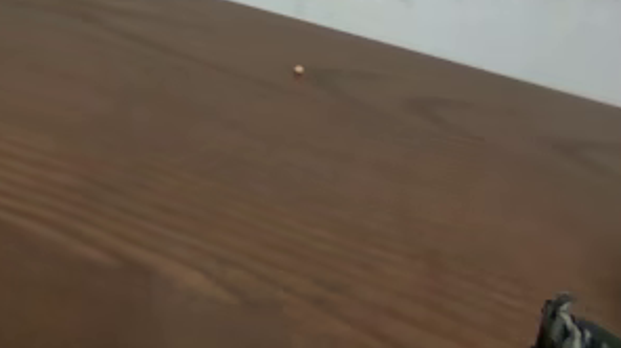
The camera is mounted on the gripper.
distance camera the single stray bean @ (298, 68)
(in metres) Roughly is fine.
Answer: 0.54 m
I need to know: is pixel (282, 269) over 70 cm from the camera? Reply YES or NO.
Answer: NO
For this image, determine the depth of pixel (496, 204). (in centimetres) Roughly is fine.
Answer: 45 cm
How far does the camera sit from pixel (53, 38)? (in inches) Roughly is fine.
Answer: 19 in
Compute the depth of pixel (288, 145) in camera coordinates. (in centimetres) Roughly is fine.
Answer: 45 cm
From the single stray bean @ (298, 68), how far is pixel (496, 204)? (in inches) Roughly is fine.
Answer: 7 in
